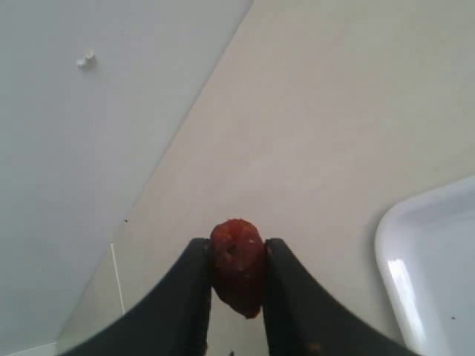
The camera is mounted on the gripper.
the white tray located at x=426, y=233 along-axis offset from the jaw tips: 67 mm
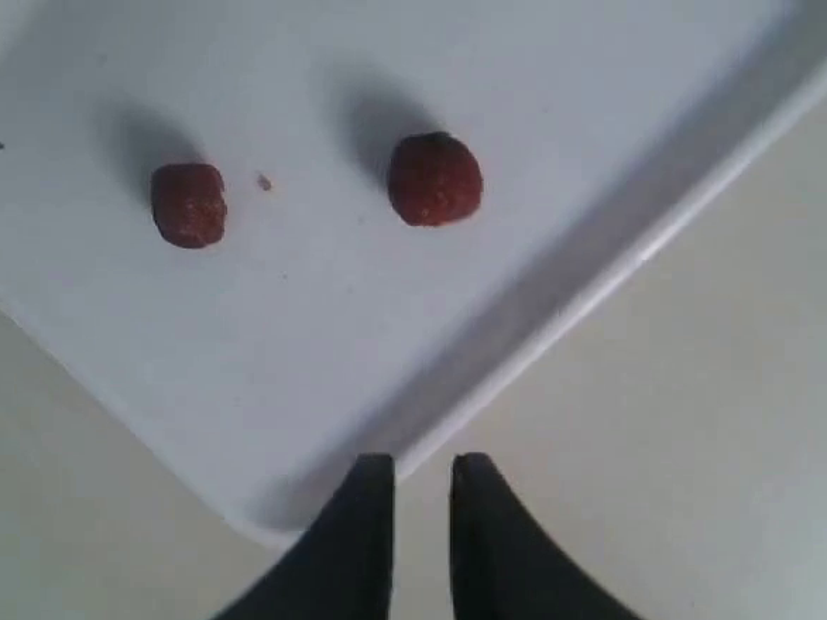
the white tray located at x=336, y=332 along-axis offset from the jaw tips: 108 mm
